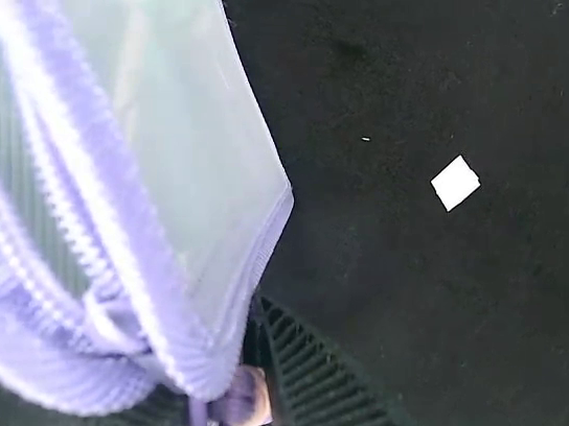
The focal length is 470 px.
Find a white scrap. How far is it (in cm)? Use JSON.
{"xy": [454, 183], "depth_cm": 27.3}
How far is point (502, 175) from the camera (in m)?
0.274
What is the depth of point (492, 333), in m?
0.290
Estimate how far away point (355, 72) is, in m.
0.256
